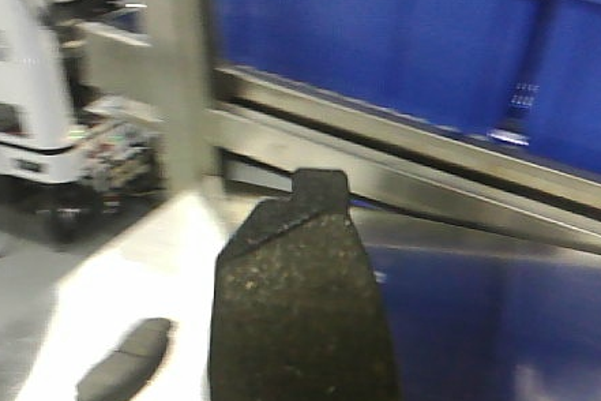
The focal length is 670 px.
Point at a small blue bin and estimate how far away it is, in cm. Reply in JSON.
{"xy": [436, 57], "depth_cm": 70.0}
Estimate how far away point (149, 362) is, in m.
0.49
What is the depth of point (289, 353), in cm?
11.5
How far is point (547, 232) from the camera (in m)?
0.62
